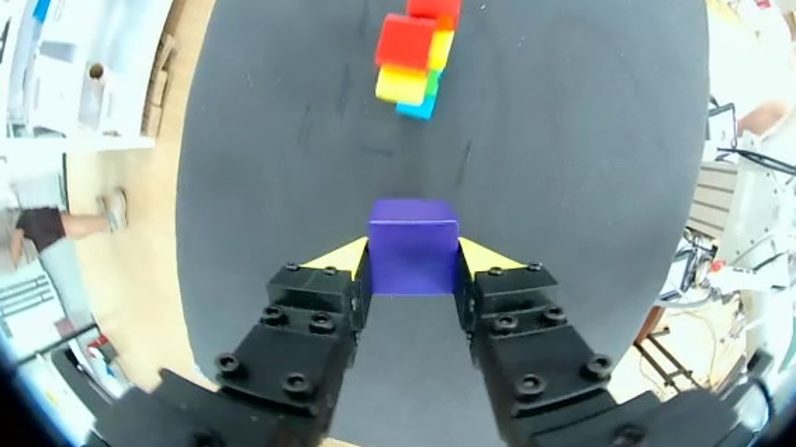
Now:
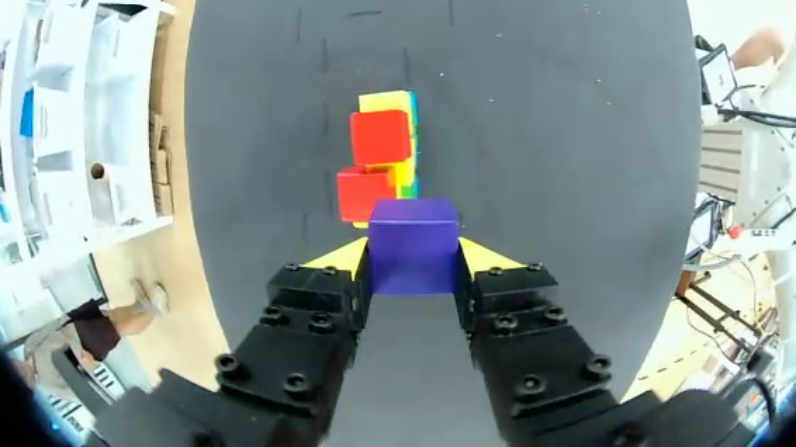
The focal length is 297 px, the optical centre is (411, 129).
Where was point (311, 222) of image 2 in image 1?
[313, 119]
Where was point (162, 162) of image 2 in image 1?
[161, 83]
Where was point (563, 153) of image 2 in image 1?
[580, 111]
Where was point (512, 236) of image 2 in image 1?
[517, 182]
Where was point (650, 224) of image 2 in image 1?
[648, 216]
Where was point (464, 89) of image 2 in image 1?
[500, 25]
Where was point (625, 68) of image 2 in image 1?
[646, 56]
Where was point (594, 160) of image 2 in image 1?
[607, 129]
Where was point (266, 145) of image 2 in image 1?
[292, 34]
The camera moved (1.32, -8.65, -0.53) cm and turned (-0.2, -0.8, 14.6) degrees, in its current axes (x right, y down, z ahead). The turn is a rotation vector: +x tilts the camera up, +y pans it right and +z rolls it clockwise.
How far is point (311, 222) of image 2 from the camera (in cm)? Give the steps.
Same point in image 1: (313, 119)
Lens distortion: too large to triangulate
Depth ≈ 29.5 cm
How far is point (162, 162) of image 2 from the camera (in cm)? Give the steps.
Same point in image 1: (161, 83)
Lens distortion: too large to triangulate
Depth ≈ 109.4 cm
